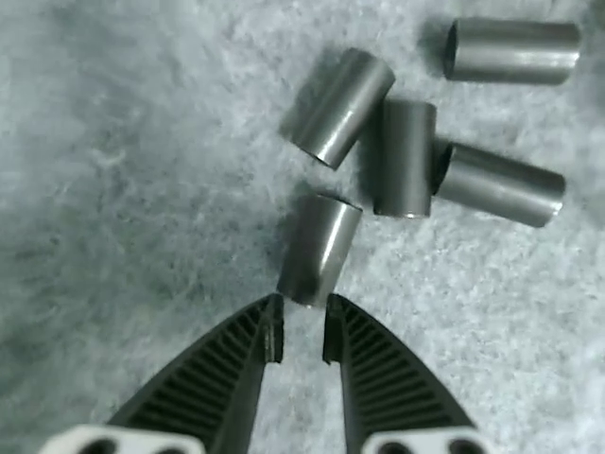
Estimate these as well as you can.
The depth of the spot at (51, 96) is 0.15 m.
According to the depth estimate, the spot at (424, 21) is 0.14 m from the camera.
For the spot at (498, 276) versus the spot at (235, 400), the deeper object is the spot at (498, 276).
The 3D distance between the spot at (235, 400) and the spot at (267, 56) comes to 0.11 m.
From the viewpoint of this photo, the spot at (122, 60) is 0.15 m away.
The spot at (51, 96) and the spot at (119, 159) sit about 0.03 m from each other.
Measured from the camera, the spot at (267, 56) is 0.14 m away.
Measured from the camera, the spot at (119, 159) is 0.15 m away.
